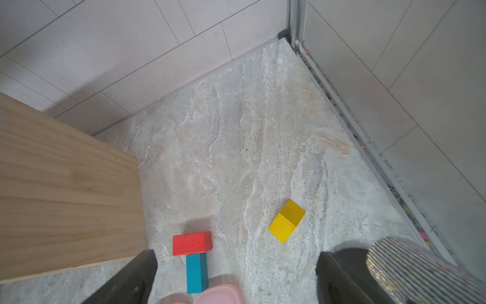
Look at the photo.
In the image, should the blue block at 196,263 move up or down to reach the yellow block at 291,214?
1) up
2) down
1

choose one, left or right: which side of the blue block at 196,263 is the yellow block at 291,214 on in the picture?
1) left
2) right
2

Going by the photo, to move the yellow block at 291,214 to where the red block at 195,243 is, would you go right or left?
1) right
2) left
2

